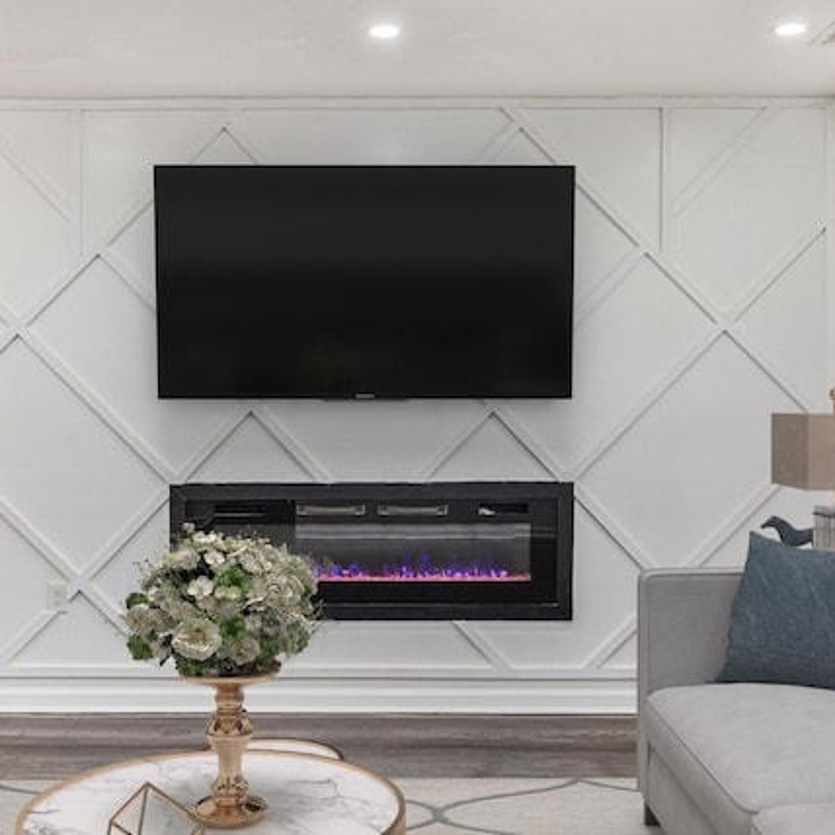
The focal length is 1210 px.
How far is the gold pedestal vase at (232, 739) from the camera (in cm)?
244.7
